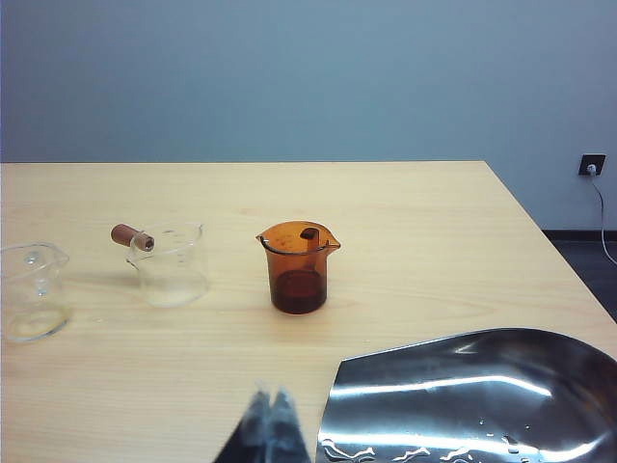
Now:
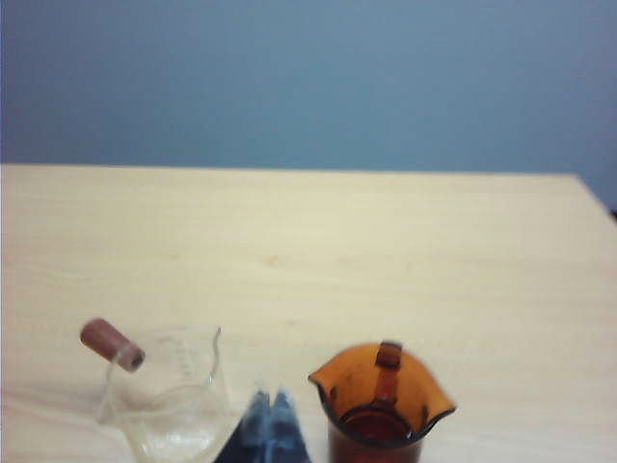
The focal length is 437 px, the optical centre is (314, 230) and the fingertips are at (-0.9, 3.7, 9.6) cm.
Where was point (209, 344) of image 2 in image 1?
[196, 231]
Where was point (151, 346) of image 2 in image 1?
[158, 236]
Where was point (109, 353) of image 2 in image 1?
[129, 239]
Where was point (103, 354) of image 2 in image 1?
[125, 243]
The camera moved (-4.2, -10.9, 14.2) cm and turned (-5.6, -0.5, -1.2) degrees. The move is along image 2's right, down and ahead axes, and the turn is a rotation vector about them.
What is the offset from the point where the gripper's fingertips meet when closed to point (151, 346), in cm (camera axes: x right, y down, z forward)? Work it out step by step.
Match in image 1: (158, 236)
Lens distortion: small
Corrected for the turn = (158, 236) rotated by (5.6, 0.5, 1.2) degrees = (162, 190)
Shift in y = 190 - 346 = -156 px
Pixels from centre = 190 - 230 = -40 px
Depth = (focal length * move down - pixels from centre * move ahead) / shift = (437 * (-10.9) - (-40) * 14.2) / (-156) = (-4763.3 - (-568)) / (-156) = -4195.3 / (-156) = 26.9 cm
Right of the camera = (x - centre x) * depth / focal length = (151 - 314) * 26.9 / 437 = -10.0 cm
Down from the camera = (y - centre y) * depth / focal length = (346 - 230) * 26.9 / 437 = 7.1 cm
Offset = (right, down, depth) - fingertips = (-10.0, 7.1, 26.9) - (-0.9, 3.7, 9.6) = (-9.1, 3.4, 17.3) cm
Between the fingers? no
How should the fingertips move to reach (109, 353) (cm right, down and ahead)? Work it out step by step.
Match in image 1: (129, 239)
Lens distortion: small
Corrected for the turn = (129, 239) rotated by (5.6, 0.5, 1.2) degrees = (133, 192)
Shift in y = 192 - 353 = -161 px
Pixels from centre = 192 - 230 = -38 px
Depth = (focal length * move down - pixels from centre * move ahead) / shift = (437 * (-10.9) - (-38) * 14.2) / (-161) = (-4763.3 - (-539.6)) / (-161) = -4223.7 / (-161) = 26.2 cm
Right of the camera = (x - centre x) * depth / focal length = (109 - 314) * 26.2 / 437 = -12.3 cm
Down from the camera = (y - centre y) * depth / focal length = (353 - 230) * 26.2 / 437 = 7.4 cm
Offset = (right, down, depth) - fingertips = (-12.3, 7.4, 26.2) - (-0.9, 3.7, 9.6) = (-11.4, 3.7, 16.6) cm
Between the fingers? no
